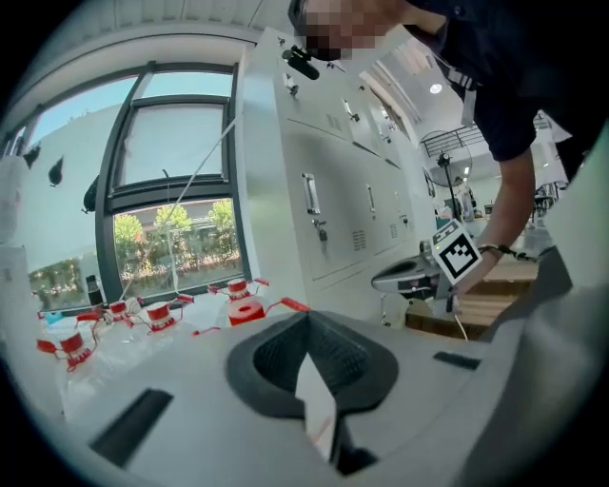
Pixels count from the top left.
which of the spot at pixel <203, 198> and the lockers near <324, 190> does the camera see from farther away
the spot at pixel <203, 198>

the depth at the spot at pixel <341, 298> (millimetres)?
Estimated at 411 millimetres.

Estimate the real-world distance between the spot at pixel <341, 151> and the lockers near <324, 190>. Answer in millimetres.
Looks like 227 millimetres.

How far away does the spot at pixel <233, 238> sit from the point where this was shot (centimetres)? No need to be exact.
I'd estimate 89 centimetres.

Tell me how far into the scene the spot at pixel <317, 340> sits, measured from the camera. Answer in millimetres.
Roughly 89 millimetres from the viewpoint.

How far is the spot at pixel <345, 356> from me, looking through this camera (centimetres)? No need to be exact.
Looks like 7 centimetres.

